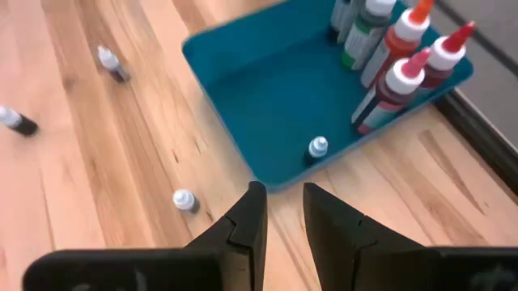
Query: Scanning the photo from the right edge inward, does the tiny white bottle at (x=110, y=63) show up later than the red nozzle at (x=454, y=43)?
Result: yes
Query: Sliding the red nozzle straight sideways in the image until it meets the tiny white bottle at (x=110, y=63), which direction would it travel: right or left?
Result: left
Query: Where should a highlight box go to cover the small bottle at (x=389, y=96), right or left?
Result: right
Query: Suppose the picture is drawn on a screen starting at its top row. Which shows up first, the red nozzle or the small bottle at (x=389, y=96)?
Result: the red nozzle
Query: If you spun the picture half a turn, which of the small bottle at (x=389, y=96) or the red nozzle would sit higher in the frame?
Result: the small bottle
